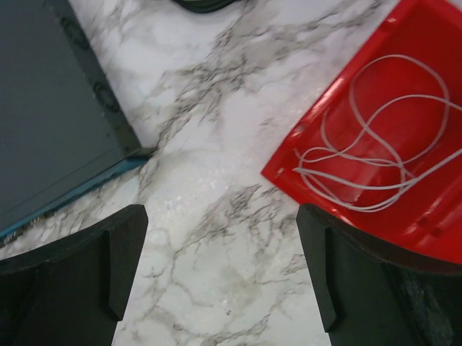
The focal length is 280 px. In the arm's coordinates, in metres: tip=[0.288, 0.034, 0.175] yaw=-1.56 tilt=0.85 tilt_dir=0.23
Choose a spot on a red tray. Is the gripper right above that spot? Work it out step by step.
Red tray: pixel (426, 36)
Spot straight below the gripper: (263, 185)
Error right in the image ≈ 0.135 m
Error up in the image ≈ 0.122 m
Image right, in the arm's axes = (cos(yaw), sin(yaw)) = (cos(-1.56), sin(-1.56)) = (0.011, -1.000)
Image up, in the arm's axes = (-sin(yaw), cos(yaw)) = (1.000, 0.011)
Move = error right * image right + error up * image up = 0.135 * (0.011, -1.000) + 0.122 * (1.000, 0.011) = (0.123, -0.134) m
Goal = tip + move = (0.288, 0.034) + (0.123, -0.134) = (0.411, -0.100) m
Length of the move = sqrt(0.123^2 + (-0.134)^2) = 0.182 m
Lined up (within 0.02 m)? 0.182 >= 0.02, so no
